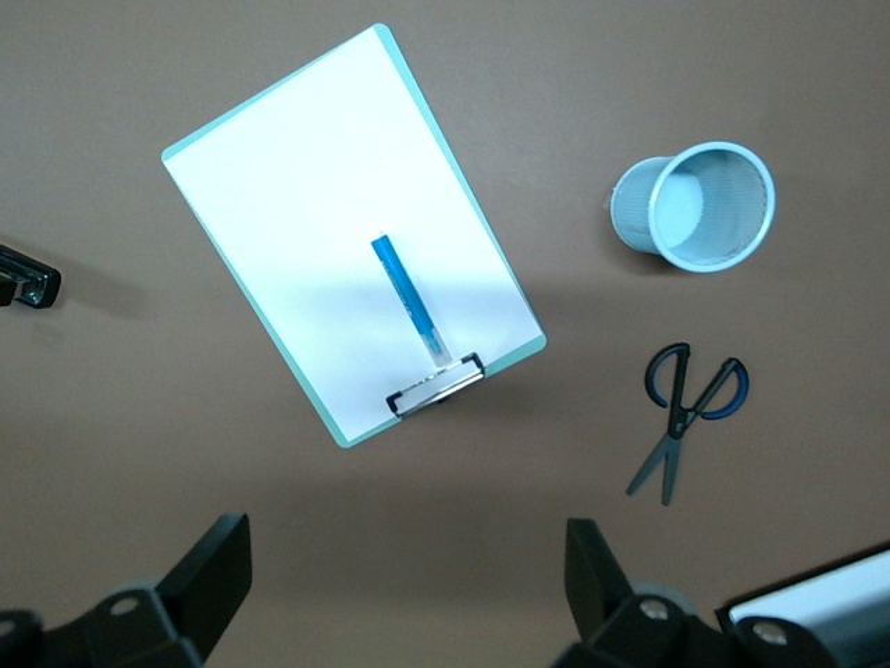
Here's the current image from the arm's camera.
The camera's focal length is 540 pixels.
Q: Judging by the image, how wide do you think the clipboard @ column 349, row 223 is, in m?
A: About 0.222 m, judging by the image.
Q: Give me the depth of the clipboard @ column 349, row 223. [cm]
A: That's 47.2 cm.
